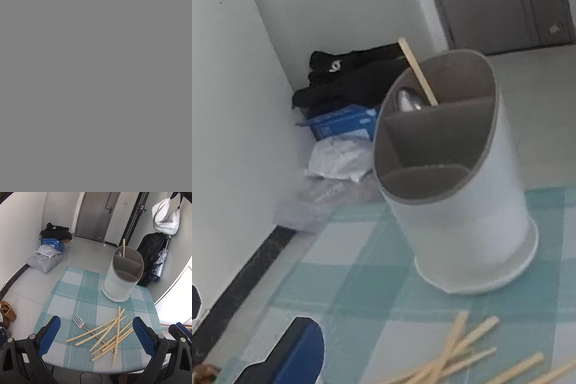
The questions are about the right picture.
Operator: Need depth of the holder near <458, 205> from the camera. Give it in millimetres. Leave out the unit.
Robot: 271
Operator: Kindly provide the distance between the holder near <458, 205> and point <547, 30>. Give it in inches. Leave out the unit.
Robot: 94.4
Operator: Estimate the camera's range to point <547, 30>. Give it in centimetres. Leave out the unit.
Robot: 221.8
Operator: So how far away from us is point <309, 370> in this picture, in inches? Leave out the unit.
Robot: 3.9
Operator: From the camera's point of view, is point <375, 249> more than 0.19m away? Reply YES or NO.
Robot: YES
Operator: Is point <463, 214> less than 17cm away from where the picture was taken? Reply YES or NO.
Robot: NO
